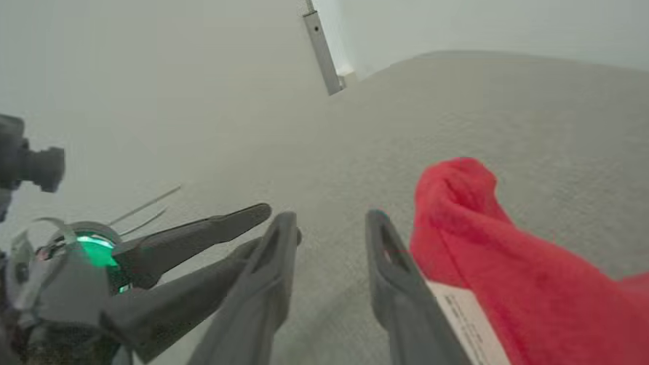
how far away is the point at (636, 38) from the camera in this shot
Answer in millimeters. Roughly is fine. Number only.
448

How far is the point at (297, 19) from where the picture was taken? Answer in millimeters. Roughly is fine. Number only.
1010

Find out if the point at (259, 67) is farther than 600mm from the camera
yes

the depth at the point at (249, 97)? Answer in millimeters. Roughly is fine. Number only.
1024

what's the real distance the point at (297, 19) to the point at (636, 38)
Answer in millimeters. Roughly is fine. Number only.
783

